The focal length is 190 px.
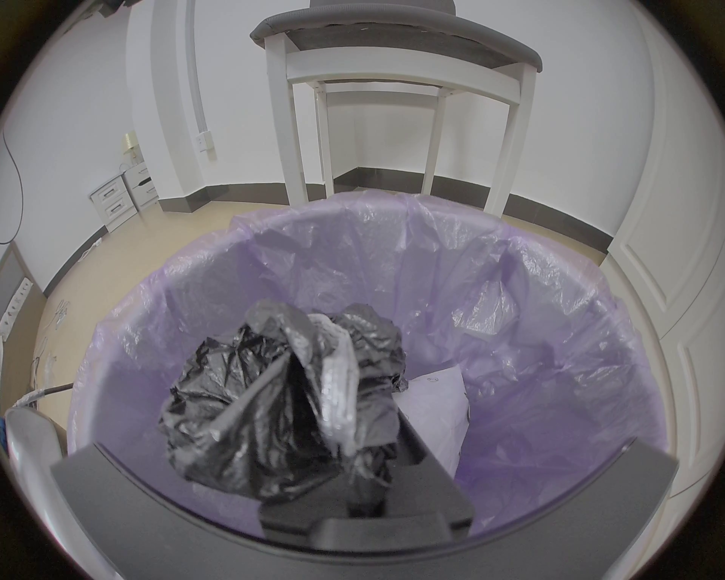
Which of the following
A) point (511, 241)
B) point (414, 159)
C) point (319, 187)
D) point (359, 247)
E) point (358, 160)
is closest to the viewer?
point (511, 241)

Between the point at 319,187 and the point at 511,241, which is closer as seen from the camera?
the point at 511,241

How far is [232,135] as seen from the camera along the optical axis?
571 mm

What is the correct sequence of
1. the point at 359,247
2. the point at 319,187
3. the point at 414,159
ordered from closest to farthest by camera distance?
the point at 359,247 < the point at 319,187 < the point at 414,159

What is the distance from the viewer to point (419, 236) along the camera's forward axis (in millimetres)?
102

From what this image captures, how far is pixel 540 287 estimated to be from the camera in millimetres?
73

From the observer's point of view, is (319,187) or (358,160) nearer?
(319,187)

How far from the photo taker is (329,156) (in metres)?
0.512

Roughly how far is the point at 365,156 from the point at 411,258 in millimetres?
844

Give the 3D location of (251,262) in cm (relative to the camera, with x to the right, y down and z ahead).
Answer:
(-5.8, -1.5, 9.4)

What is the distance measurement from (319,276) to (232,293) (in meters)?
0.050

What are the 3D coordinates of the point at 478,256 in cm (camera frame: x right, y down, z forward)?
(6.1, -1.8, 9.2)

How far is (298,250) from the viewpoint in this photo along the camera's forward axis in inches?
4.20

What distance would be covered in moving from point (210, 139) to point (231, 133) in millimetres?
158

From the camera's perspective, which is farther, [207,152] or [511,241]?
[207,152]

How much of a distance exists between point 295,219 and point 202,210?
44.31 inches

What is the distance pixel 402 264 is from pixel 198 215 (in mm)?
1120

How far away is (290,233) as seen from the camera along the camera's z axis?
0.101 metres

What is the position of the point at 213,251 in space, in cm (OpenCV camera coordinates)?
(-7.2, -1.9, 7.9)

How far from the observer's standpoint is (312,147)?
20.68 inches

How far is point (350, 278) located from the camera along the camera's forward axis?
120 mm

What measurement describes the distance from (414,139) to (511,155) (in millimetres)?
560

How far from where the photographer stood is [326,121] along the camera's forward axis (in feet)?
1.430
